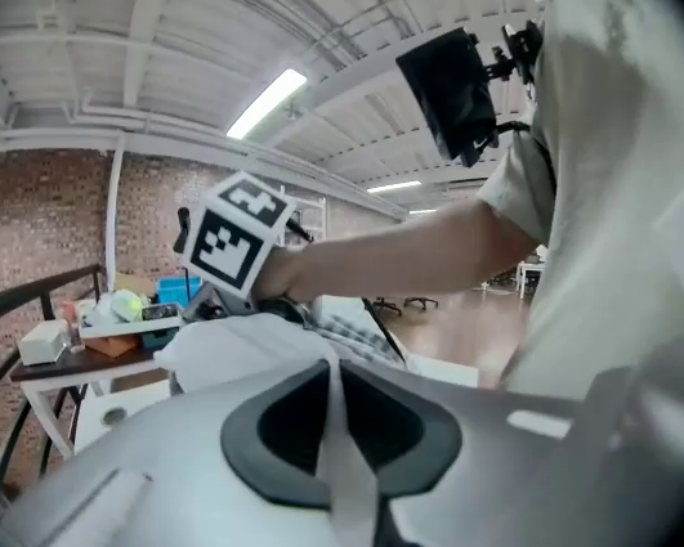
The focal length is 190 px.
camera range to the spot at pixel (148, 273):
71.0 inches
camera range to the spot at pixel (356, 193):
191.7 inches
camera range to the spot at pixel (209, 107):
66.6 inches
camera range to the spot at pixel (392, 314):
129.7 inches
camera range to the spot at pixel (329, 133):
107.7 inches
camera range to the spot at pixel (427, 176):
161.9 inches
